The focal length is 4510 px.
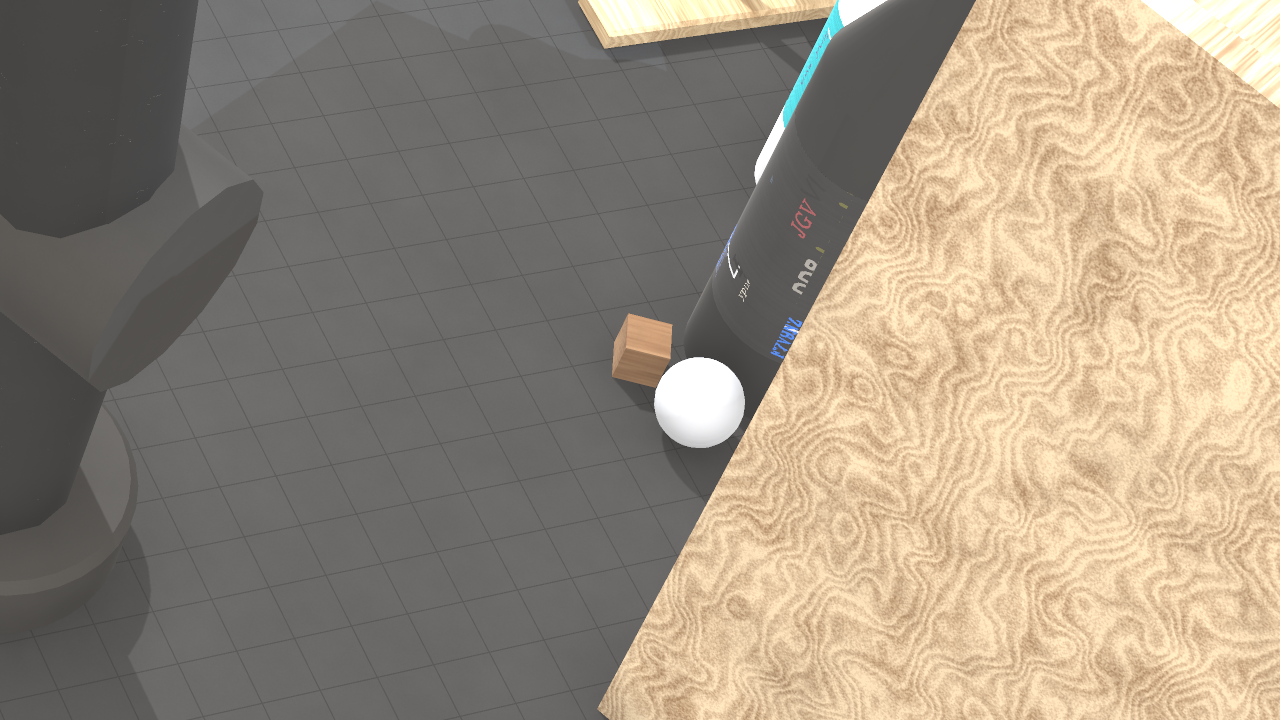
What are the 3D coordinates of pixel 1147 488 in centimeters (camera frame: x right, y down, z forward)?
(18.3, 4.6, 162.9)

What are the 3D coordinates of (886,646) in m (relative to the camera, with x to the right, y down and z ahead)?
(0.096, 0.111, 1.753)

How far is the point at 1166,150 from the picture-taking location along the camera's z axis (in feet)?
5.073

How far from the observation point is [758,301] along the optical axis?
196.3cm

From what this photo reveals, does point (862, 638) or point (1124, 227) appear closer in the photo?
point (1124, 227)

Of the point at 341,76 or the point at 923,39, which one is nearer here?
the point at 923,39

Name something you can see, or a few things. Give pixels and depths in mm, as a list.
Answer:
- ball (699,402): 1958 mm

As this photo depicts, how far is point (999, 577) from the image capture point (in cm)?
169.7

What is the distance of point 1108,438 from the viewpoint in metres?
1.628

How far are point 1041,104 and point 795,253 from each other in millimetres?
375

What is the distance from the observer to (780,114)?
2.090 metres

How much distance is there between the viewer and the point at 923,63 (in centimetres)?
186.0

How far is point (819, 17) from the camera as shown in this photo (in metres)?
2.188

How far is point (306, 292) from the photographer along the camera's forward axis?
6.474ft

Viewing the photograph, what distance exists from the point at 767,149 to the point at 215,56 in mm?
260

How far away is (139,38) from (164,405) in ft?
1.283

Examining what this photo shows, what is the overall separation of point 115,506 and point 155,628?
53 mm

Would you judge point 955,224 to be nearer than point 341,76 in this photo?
Yes
